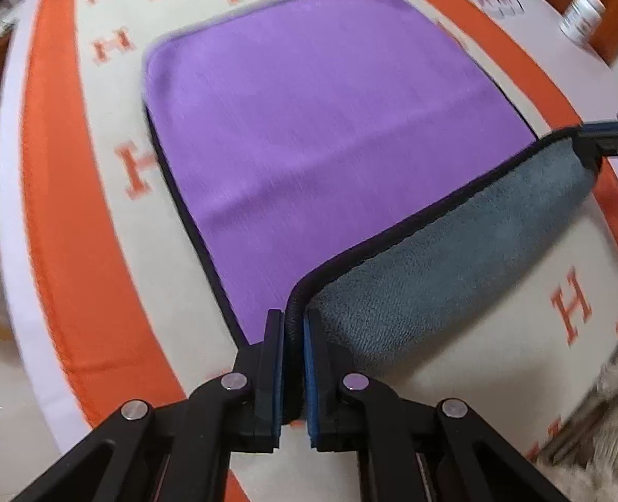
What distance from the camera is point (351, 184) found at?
0.199 meters

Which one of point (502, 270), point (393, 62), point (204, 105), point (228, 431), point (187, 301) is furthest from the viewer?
point (393, 62)

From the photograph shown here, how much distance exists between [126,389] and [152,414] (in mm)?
135

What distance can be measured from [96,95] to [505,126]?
1.189 ft

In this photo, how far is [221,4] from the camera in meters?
0.250

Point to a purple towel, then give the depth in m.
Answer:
(320, 105), 0.213 m

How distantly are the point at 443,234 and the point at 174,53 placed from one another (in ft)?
0.829

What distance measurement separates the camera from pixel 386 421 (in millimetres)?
65

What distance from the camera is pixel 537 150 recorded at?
0.169 metres

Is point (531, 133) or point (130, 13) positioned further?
point (130, 13)

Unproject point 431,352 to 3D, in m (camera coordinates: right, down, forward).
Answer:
(0.076, 0.062, 0.180)

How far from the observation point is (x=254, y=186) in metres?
0.195

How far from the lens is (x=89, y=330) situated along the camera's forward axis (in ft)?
0.559

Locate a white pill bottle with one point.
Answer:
(582, 14)

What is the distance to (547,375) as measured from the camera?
179 mm

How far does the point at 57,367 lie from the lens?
0.161 metres

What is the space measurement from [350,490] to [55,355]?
0.216 meters

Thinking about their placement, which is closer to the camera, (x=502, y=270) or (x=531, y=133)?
(x=502, y=270)

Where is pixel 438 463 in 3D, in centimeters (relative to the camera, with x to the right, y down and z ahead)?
(3.2, 5.1, 6.0)
